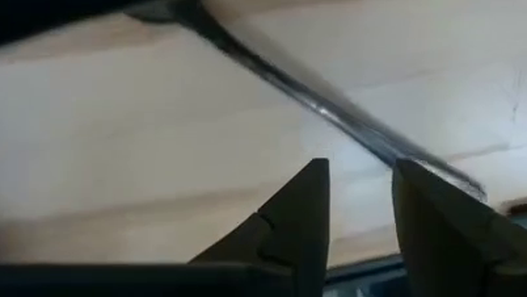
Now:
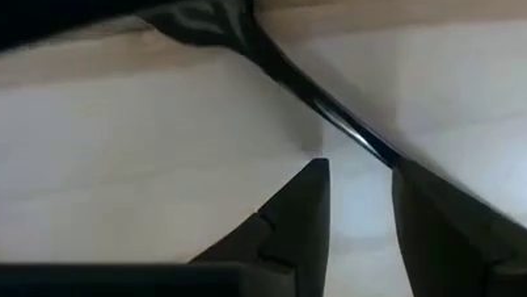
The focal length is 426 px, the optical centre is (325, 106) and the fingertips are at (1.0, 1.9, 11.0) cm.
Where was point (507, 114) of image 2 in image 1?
[424, 72]
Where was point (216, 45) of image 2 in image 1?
[172, 23]
